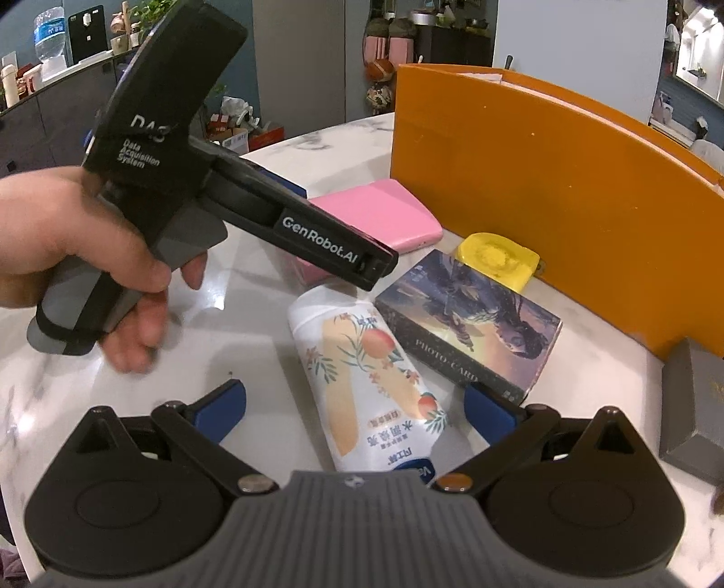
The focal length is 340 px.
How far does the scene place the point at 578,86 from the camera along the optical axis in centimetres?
117.1

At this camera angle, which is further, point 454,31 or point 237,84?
point 454,31

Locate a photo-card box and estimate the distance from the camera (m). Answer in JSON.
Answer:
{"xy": [471, 326], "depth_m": 0.154}

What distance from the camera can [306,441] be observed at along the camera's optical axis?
13.9 cm

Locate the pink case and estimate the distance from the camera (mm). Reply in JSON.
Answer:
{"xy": [385, 213], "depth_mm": 226}

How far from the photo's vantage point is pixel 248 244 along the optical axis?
236 mm

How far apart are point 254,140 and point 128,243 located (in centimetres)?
190.6

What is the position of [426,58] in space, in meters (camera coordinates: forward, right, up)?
(2.244, 0.577, 2.071)

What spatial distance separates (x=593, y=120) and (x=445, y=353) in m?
0.150

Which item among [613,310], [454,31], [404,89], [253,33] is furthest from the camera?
[454,31]

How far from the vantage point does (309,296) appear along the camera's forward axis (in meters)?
0.158

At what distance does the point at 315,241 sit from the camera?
0.431ft

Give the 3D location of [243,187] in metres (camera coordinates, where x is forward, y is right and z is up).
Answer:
(0.112, -0.041, 0.042)

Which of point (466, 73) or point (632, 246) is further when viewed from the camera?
point (466, 73)

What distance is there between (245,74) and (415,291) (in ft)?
7.121

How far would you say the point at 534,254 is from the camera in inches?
7.87

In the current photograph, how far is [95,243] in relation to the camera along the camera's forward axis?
0.304ft

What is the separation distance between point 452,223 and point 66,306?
0.245 metres

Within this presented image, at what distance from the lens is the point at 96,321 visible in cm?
12.1
